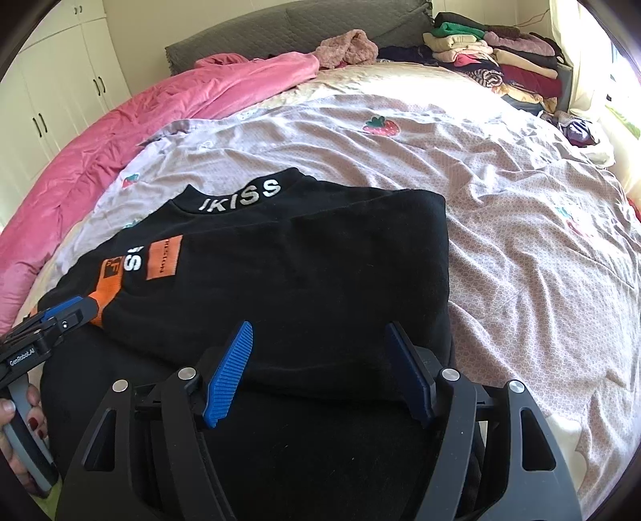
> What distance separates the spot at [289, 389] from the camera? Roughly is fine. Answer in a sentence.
The spot at [289, 389] appears at a camera distance of 5 in.
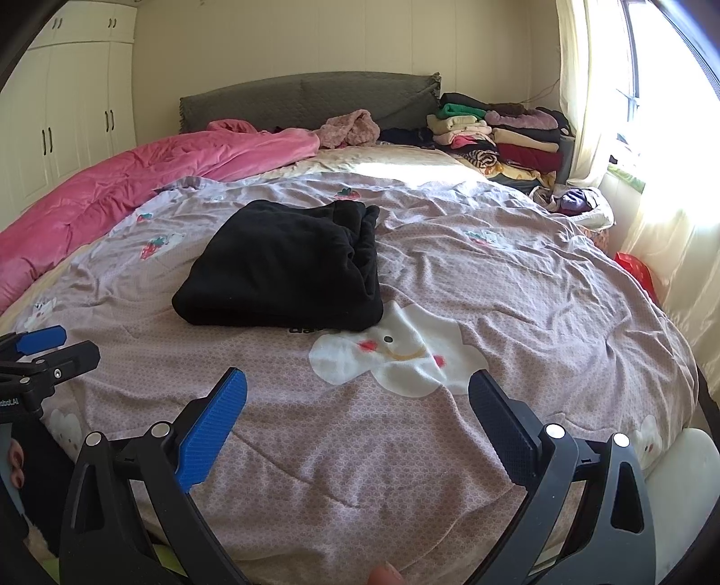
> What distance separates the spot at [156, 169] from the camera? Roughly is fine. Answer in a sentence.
The spot at [156, 169] appears at a camera distance of 28 in.
